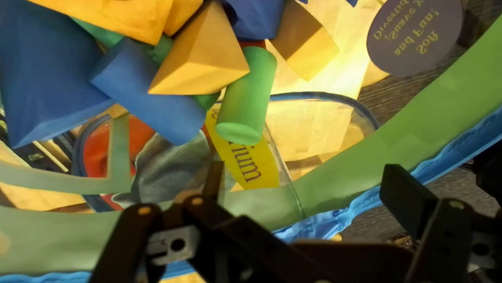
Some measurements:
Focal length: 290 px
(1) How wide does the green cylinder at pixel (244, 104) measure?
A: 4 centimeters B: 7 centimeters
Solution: A
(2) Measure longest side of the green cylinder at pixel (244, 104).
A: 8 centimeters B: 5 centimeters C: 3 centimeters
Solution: A
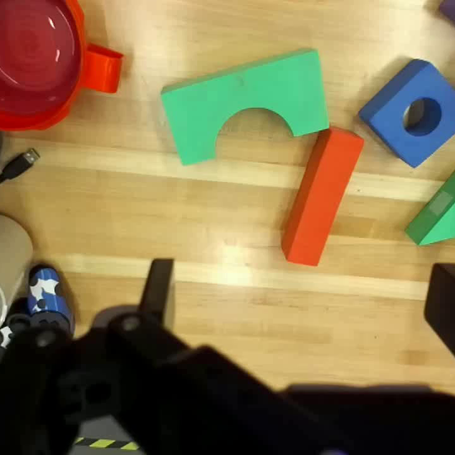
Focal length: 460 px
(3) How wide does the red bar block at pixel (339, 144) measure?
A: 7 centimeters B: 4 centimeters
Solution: B
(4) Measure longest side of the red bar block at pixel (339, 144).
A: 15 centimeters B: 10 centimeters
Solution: A
